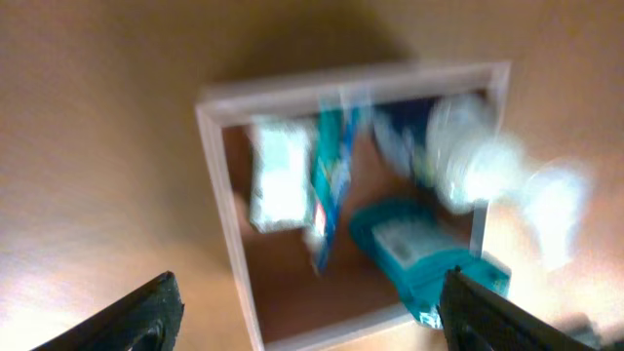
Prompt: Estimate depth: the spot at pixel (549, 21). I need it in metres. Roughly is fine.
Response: 0.30 m

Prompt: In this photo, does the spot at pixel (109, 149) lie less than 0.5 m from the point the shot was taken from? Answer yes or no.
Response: Yes

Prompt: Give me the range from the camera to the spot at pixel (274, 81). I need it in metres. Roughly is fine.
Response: 0.25 m

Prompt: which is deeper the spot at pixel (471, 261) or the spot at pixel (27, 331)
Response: The spot at pixel (27, 331)

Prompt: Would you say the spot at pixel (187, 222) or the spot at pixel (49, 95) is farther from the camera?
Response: The spot at pixel (187, 222)

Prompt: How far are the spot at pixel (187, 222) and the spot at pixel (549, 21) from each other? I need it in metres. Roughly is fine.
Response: 0.39 m

